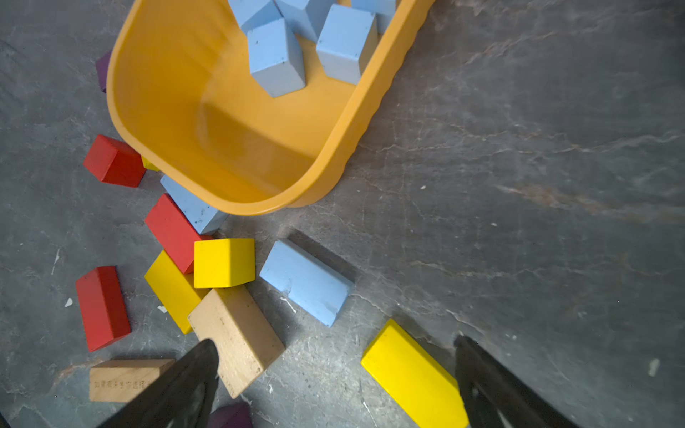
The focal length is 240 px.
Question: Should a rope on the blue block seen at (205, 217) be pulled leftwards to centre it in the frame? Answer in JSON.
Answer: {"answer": "no"}

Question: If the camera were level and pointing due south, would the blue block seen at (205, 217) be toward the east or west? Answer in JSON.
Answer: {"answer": "east"}

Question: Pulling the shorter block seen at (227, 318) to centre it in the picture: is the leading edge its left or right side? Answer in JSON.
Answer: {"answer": "right"}

